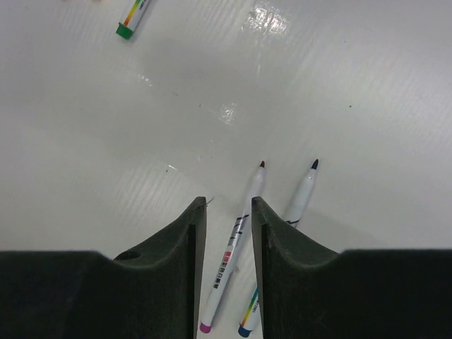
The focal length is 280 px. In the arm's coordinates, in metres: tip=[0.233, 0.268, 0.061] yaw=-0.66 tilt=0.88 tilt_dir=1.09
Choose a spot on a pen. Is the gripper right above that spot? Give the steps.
Pen: pixel (236, 243)
Where the gripper would land: (243, 193)
Gap right in the image ≈ -0.005 m
Gap up in the image ≈ -0.036 m
Image right, in the arm's axes = (cos(yaw), sin(yaw)) = (cos(-0.66), sin(-0.66)) = (0.790, -0.613)
Image up, in the arm's axes = (-sin(yaw), cos(yaw)) = (0.613, 0.790)
Move = gap right × image right + gap up × image up = -0.005 × (0.790, -0.613) + (-0.036) × (0.613, 0.790) = (-0.026, -0.025) m
New position = tip + move = (0.233, 0.268) + (-0.026, -0.025) = (0.207, 0.243) m
Distance to move = √((-0.026)² + (-0.025)²) = 0.036 m
Lined up (within 0.02 m)? 0.036 ≥ 0.02, so no
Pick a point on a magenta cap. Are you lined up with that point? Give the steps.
Magenta cap: pixel (205, 328)
Where the gripper would land: (243, 193)
Gap right in the image ≈ -0.029 m
Gap up in the image ≈ -0.103 m
Image right, in the arm's axes = (cos(yaw), sin(yaw)) = (cos(-0.66), sin(-0.66)) = (0.790, -0.613)
Image up, in the arm's axes = (-sin(yaw), cos(yaw)) = (0.613, 0.790)
Move = gap right × image right + gap up × image up = -0.029 × (0.790, -0.613) + (-0.103) × (0.613, 0.790) = (-0.086, -0.064) m
New position = tip + move = (0.233, 0.268) + (-0.086, -0.064) = (0.147, 0.204) m
Distance to move = √((-0.086)² + (-0.064)²) = 0.107 m
Lined up (within 0.02 m)? 0.107 ≥ 0.02, so no
